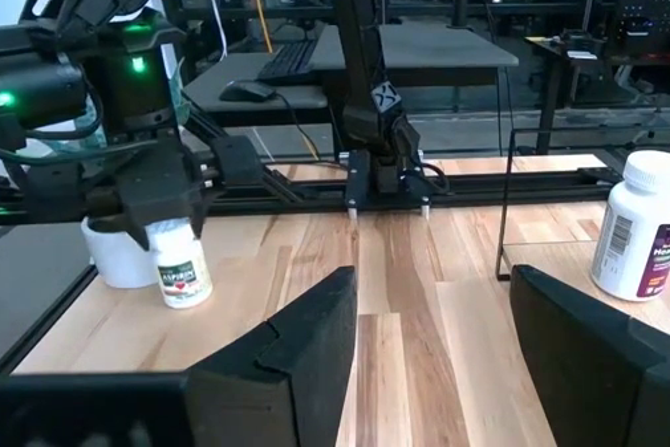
The lateral shift required before the jaws line up with the white cap located at x=658, y=170 is 20.3 cm to the right.
